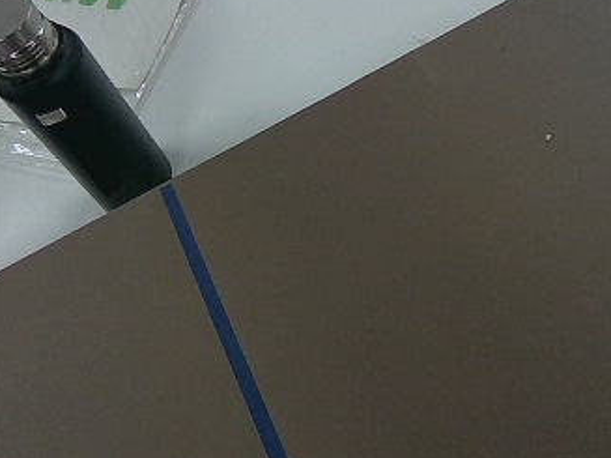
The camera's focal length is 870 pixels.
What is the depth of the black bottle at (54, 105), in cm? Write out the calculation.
Actual span ≈ 6.5 cm
Edge pixels: (28, 125), (102, 71)
Apparent span = √((102 - 28)² + (125 - 71)²) = 92 px
Depth = focal length × actual span / apparent span = 870 × 6.5 / 92 = 61.5 cm
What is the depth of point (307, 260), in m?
0.579
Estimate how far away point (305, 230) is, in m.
0.592
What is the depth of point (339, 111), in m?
0.642
